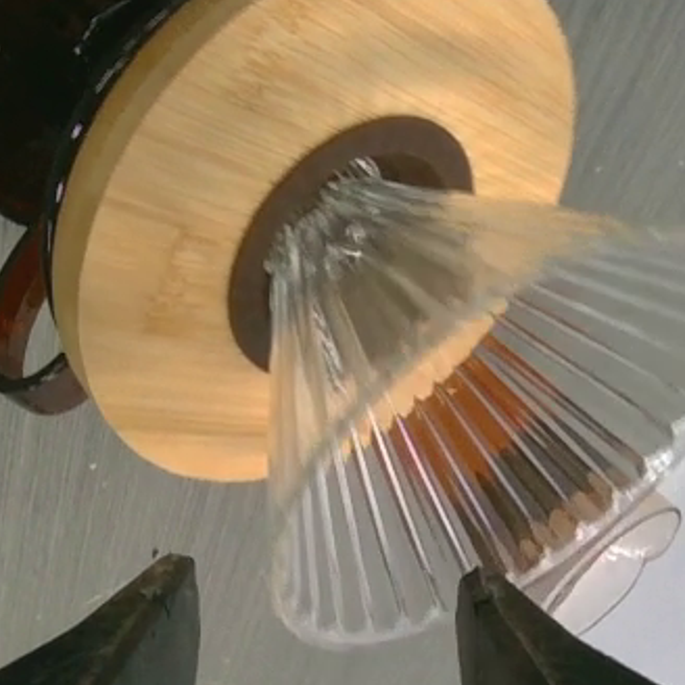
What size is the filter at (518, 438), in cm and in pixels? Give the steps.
Real size ≈ 7.9 cm
Edge pixels: (272, 390), (669, 468)
Size in pixels = √((669 − 272)² + (468 − 390)²) = 405 px
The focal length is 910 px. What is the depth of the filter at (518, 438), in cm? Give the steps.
Distance from the camera = focal length × real size / size in pixels = 910 × 7.9 / 405 = 17.8 cm
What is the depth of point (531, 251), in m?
0.139
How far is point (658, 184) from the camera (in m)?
0.422
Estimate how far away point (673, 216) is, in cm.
45.0
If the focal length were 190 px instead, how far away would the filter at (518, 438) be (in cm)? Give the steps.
Distance from the camera = focal length × real size / size in pixels = 190 × 7.9 / 405 = 3.7 cm
